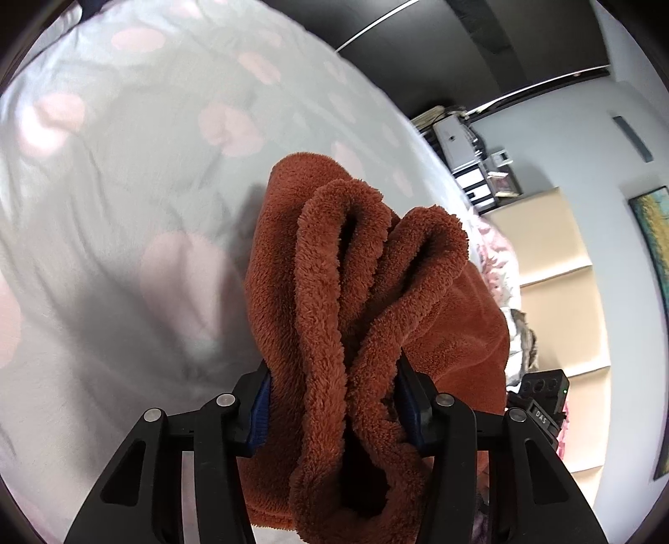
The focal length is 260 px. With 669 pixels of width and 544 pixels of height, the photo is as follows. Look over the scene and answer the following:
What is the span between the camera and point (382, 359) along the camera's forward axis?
3.75 inches

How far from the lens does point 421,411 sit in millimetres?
73

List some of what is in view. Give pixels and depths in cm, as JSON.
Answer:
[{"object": "rust-brown fleece garment", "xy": [335, 293], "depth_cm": 9.9}]

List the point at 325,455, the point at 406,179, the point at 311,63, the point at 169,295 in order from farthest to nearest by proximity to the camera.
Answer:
1. the point at 406,179
2. the point at 311,63
3. the point at 169,295
4. the point at 325,455

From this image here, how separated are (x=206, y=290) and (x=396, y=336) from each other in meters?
0.13

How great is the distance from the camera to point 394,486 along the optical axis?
0.07m

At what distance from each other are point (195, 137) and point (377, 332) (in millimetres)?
211

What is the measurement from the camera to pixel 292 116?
0.27 meters

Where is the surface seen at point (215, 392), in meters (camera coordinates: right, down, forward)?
(-0.076, 0.071, 0.145)

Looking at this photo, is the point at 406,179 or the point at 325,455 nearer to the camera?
the point at 325,455

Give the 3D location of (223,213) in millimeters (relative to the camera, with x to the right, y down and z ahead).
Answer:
(-85, -54, 183)

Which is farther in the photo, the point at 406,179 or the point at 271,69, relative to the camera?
the point at 406,179

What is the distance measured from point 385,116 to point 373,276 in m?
0.60

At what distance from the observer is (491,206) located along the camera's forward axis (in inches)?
45.98

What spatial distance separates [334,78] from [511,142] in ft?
5.04

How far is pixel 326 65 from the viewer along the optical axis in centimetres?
39.7

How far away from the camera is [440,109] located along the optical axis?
47.70 inches

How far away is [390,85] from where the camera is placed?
4.000 feet
